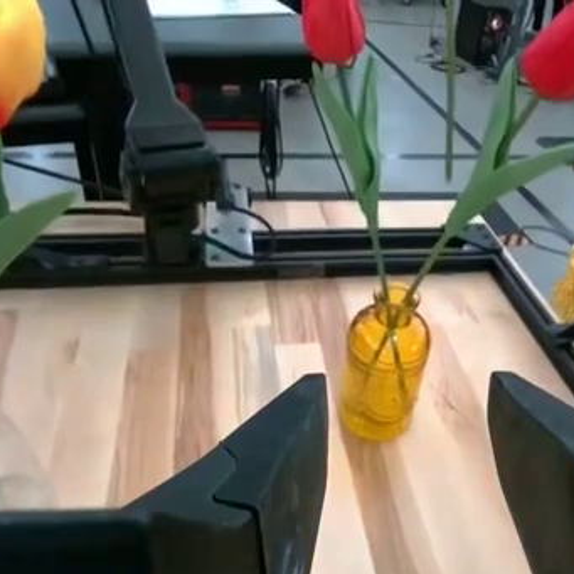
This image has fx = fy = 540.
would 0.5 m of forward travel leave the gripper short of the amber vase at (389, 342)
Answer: No
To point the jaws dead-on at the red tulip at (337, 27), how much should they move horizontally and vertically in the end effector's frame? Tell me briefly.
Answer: Move the gripper 0.022 m left and 0.091 m up.
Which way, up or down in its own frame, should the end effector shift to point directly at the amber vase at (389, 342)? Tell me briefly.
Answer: Move the gripper down.
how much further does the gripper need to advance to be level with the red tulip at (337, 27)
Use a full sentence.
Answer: Counting only the direction the gripper points, the red tulip at (337, 27) is ahead of the jaw tips by 0.209 m.
